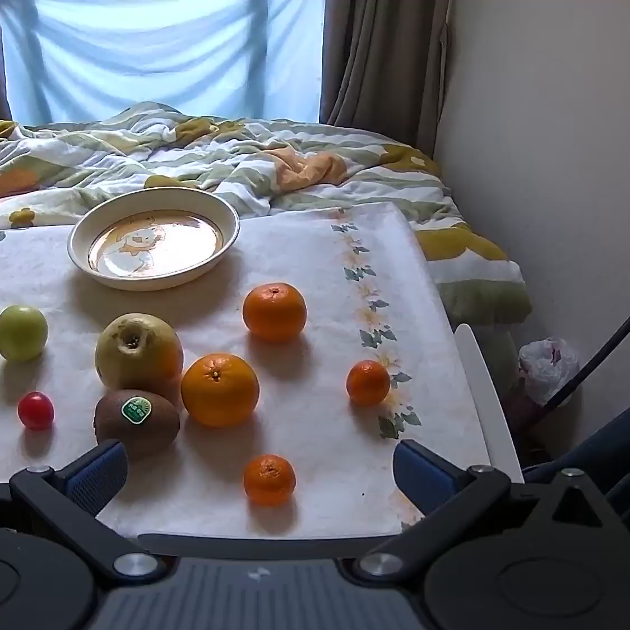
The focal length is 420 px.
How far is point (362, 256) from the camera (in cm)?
46.7
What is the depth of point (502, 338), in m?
0.64
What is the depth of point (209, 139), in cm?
111.7
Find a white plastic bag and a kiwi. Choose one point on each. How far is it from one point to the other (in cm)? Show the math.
White plastic bag: at (548, 362), depth ~ 69.5 cm
Kiwi: at (137, 418), depth ~ 27.1 cm
Gap across the image ~ 67.0 cm
Depth gap = 69.5 - 27.1 = 42.4 cm
Straight-line distance = sqrt(gap across the image**2 + depth gap**2) = sqrt(67.0**2 + 42.4**2) = 79.3 cm
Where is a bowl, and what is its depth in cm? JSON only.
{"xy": [153, 239], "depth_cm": 46.9}
